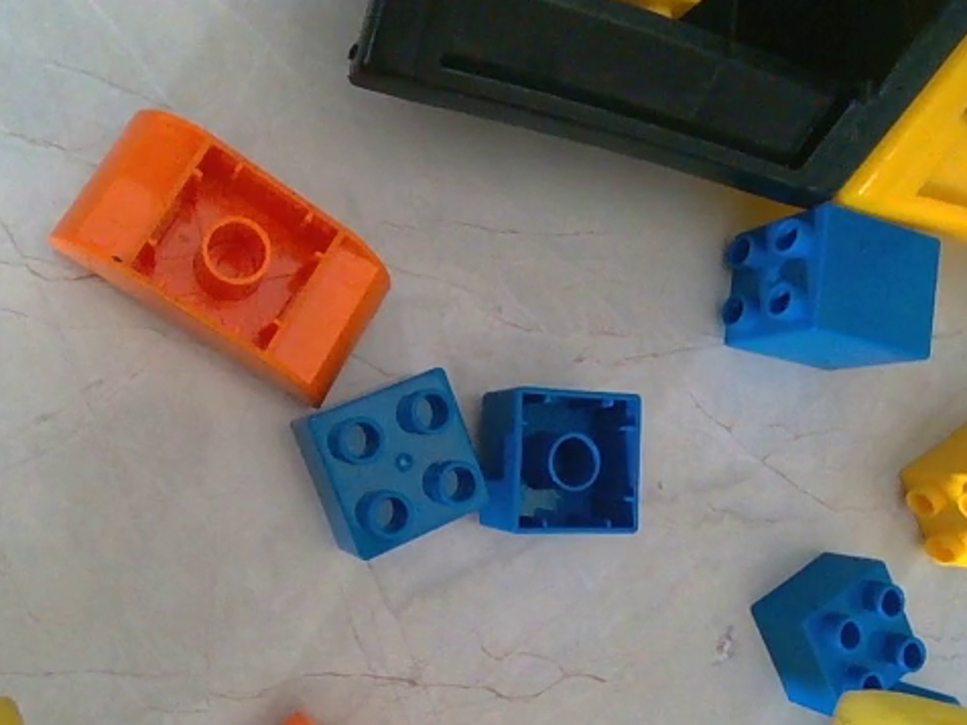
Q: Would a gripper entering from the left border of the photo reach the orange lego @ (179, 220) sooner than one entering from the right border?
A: Yes.
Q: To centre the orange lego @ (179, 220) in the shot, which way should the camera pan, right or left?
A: Left.
